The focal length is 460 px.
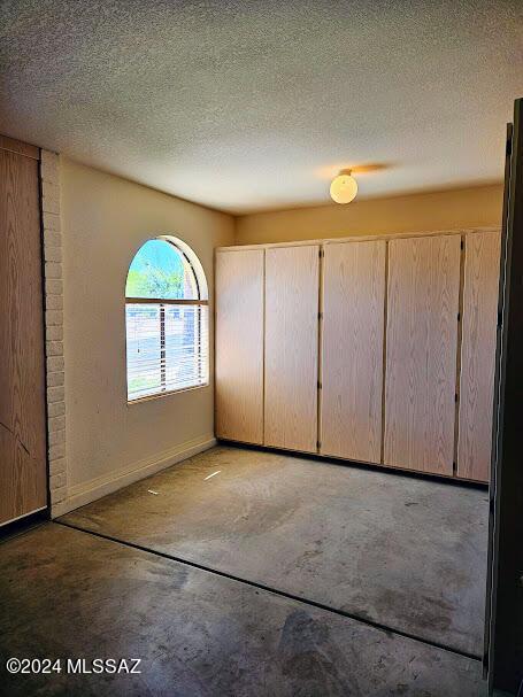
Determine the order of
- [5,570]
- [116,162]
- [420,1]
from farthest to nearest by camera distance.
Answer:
[116,162]
[5,570]
[420,1]

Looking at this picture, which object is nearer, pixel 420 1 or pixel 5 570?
pixel 420 1

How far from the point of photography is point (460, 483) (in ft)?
12.8

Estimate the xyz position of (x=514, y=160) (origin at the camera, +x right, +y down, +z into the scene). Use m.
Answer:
(0.87, -0.65, 1.60)

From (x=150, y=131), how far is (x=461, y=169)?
2305 millimetres

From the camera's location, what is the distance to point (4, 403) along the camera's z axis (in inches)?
115

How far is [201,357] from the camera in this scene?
4.84m

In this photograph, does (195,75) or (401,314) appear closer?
(195,75)

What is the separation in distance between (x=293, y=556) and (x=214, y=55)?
2.61 m

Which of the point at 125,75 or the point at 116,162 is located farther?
the point at 116,162

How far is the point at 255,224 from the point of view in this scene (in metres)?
5.14

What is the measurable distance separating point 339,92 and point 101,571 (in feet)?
9.18

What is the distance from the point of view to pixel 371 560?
269 cm

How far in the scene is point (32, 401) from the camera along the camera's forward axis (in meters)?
3.10

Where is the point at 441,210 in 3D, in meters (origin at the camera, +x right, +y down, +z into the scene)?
(1.64, -1.25, 4.20)

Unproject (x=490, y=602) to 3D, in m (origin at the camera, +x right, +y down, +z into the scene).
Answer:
(0.87, 0.97, 1.77)

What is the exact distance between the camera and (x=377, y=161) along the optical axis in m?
3.29

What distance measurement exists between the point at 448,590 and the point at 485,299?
2.23m

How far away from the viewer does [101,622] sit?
214 cm

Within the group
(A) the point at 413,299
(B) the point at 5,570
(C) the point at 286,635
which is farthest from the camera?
(A) the point at 413,299

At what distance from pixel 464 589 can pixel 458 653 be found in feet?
1.69

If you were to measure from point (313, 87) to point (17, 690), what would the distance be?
284 centimetres

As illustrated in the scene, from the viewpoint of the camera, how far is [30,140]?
2906 mm
